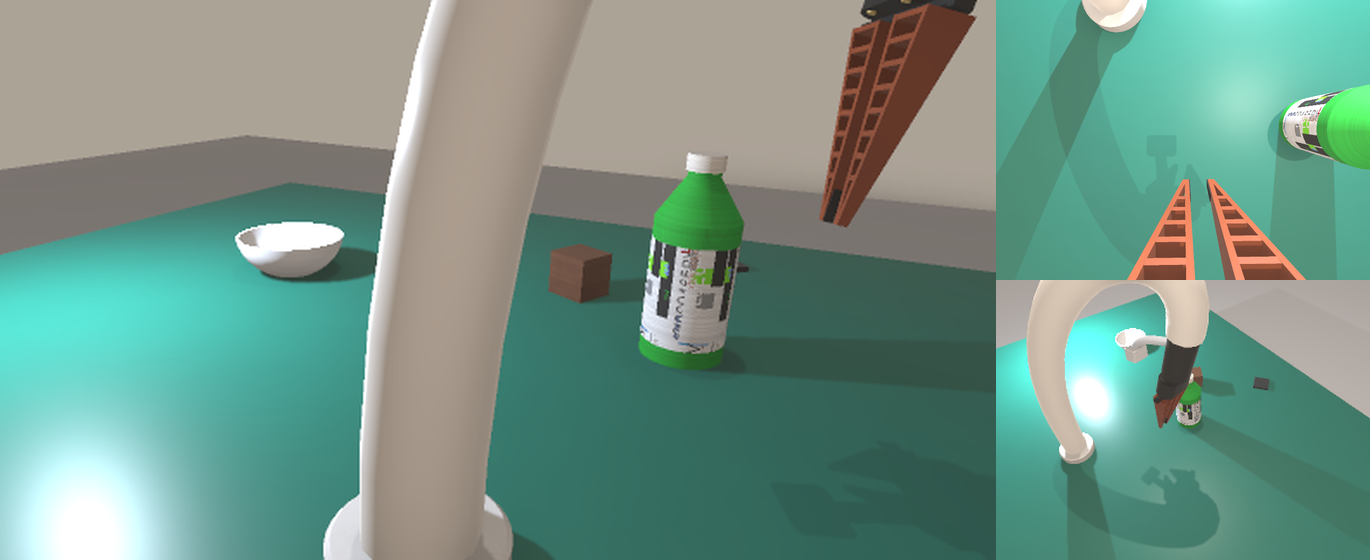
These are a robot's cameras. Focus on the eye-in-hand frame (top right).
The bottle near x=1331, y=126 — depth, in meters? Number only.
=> 0.165
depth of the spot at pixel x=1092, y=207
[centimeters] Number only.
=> 33.4
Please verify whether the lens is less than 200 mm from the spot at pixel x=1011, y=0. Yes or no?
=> no
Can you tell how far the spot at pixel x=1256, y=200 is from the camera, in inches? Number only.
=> 11.8
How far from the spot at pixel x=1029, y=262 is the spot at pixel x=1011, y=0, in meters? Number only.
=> 0.436
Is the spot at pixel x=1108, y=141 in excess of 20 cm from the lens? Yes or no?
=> yes
